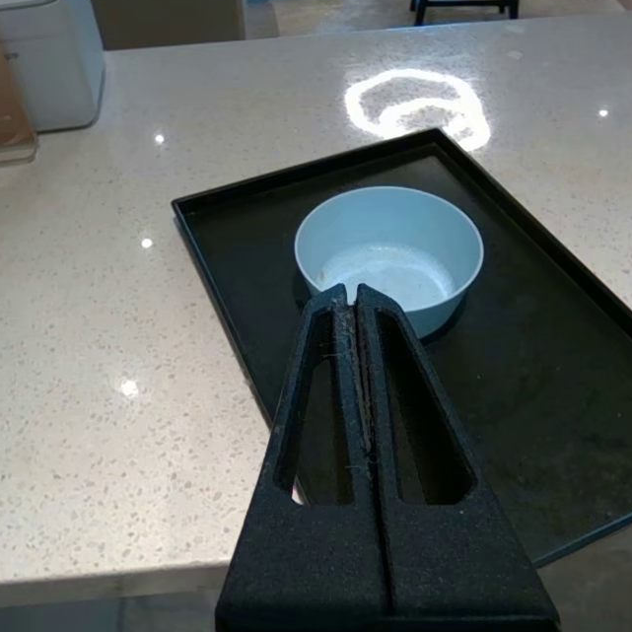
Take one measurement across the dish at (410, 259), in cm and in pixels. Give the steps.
Physical span ≈ 12.1 cm
Edge pixels: (305, 216), (471, 284)
Span in the image = √((471 − 305)² + (284 − 216)²) = 179 px
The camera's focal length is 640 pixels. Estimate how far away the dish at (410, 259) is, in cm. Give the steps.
Distance = focal length × physical span ÷ span in the image = 640 × 12.1 ÷ 179 = 43.3 cm
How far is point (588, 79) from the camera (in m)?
0.647
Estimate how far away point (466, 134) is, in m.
0.589
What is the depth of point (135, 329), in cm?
44.4
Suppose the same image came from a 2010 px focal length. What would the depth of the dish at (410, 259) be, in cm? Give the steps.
Distance = focal length × physical span ÷ span in the image = 2010 × 12.1 ÷ 179 = 135.9 cm
